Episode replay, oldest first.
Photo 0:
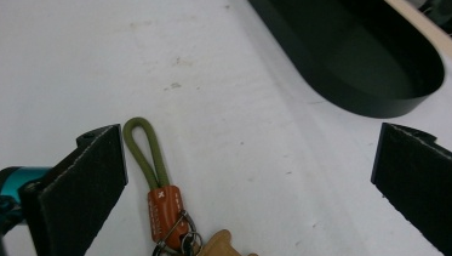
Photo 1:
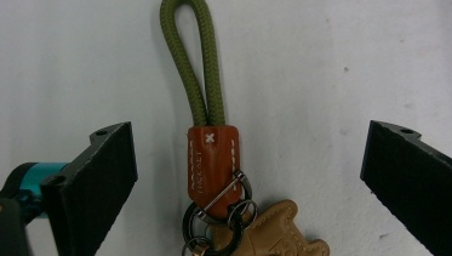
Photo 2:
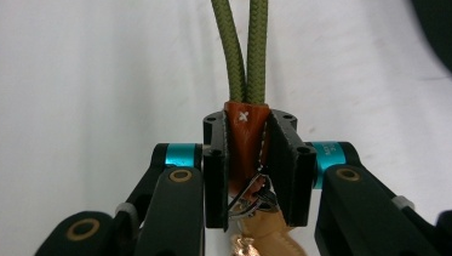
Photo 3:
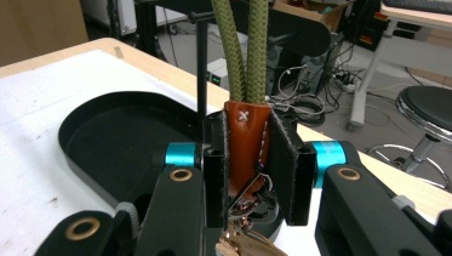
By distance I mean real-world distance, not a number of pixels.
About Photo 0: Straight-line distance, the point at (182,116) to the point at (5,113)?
About 139 millimetres

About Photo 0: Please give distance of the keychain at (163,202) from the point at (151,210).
About 11 millimetres

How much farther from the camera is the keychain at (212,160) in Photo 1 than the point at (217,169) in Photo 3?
38 millimetres

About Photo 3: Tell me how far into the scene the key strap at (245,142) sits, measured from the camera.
About 85 millimetres

